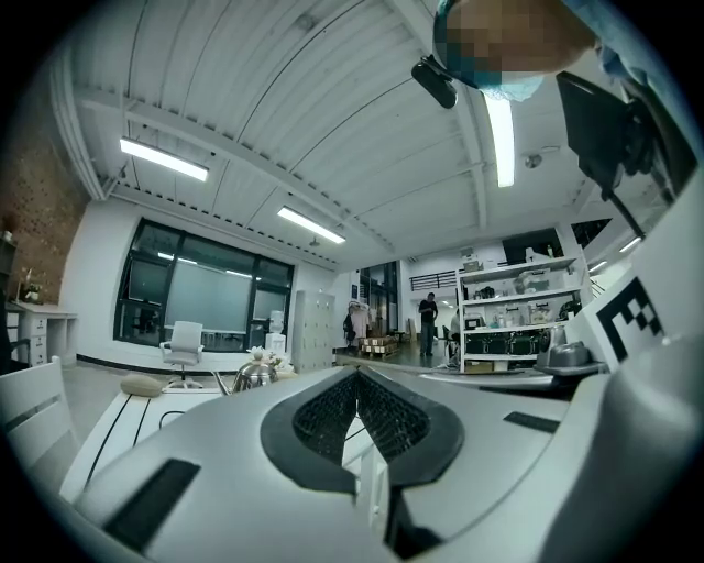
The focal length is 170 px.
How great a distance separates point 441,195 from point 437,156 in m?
0.68

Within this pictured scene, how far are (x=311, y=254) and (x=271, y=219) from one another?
5.253 ft

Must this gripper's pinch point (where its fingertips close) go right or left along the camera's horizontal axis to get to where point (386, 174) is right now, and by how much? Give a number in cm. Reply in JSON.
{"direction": "right", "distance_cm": 38.4}

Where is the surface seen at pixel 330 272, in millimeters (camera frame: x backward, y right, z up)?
(-4854, -720, 332)

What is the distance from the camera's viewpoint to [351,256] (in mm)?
4414

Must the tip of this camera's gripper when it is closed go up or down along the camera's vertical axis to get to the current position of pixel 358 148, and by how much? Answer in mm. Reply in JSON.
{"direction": "up", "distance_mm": 1501}

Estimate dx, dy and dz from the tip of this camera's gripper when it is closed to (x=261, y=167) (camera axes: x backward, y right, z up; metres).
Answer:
(-1.370, -1.050, 1.345)

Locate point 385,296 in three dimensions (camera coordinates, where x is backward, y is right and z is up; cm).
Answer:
(-726.1, 136.2, -58.0)

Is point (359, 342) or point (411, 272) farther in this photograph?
point (411, 272)

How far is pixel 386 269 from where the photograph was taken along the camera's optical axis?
7.20m

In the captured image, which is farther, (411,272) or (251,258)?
(411,272)

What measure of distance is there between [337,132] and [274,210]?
171.8 centimetres

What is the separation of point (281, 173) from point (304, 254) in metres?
2.49

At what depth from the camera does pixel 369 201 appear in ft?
7.66

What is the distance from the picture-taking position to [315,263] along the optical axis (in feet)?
14.21

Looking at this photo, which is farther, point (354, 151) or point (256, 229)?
point (256, 229)

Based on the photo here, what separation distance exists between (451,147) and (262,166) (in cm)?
208.3

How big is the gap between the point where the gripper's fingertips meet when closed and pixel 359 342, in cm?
483.2

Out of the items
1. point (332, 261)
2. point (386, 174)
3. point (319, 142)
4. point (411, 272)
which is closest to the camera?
point (319, 142)

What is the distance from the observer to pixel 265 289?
3555 mm

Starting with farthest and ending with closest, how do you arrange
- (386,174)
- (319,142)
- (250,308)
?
(250,308), (386,174), (319,142)

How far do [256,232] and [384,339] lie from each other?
387.5 cm

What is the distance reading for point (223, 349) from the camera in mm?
2656

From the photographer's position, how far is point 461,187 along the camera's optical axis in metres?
1.85

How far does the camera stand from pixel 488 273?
2050 mm

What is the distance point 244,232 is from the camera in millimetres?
2966

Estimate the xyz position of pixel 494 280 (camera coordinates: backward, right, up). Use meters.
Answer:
(-2.395, 2.436, 0.042)
